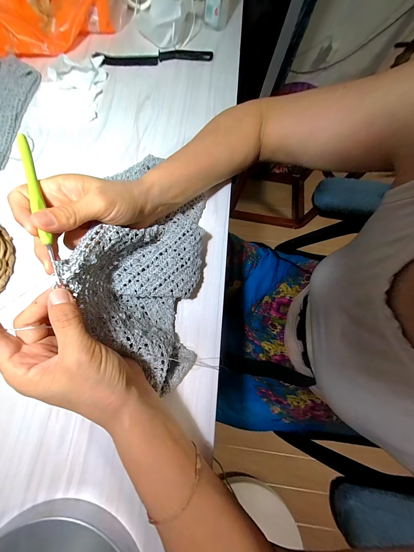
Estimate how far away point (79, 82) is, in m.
0.33
